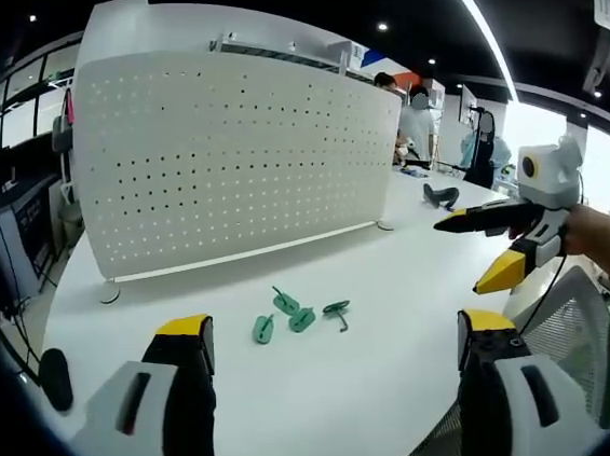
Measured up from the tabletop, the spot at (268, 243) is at 17 millimetres.
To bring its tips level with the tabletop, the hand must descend 166 millimetres.
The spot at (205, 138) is 229 millimetres above the tabletop.
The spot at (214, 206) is 115 millimetres above the tabletop.
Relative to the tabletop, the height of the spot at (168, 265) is 18 millimetres.
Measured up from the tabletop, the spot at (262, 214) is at 85 millimetres.
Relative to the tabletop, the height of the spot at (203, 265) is 0 millimetres.
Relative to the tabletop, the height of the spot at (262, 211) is 91 millimetres.
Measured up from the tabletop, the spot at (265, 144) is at 217 millimetres.
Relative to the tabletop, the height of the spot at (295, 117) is 268 millimetres.
